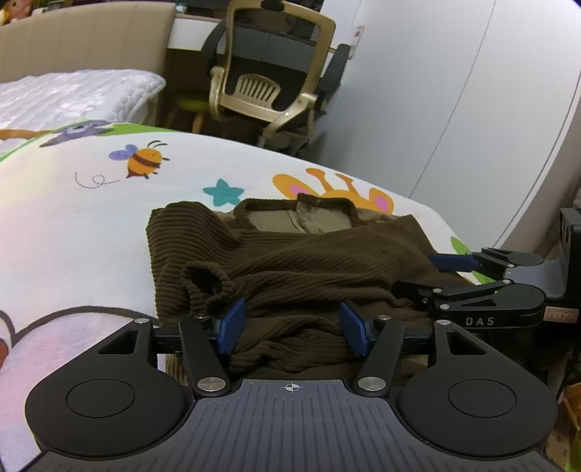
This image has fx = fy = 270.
Of the beige office chair at pixel (272, 86) and the dark brown ribbed sweater at pixel (309, 254), which has the smaller depth?

The dark brown ribbed sweater.

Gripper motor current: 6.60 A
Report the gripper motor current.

6.60 A

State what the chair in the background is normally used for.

It is normally used for sitting on.

Give an estimate of the distance between the surface at (436, 110) and the beige office chair at pixel (272, 86).

630 millimetres.

Work out how far the surface at (273, 280) is from the white cartoon-print mat at pixel (73, 217).

187 millimetres.

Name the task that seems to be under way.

Folding a dark garment

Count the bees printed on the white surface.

There is one bee.

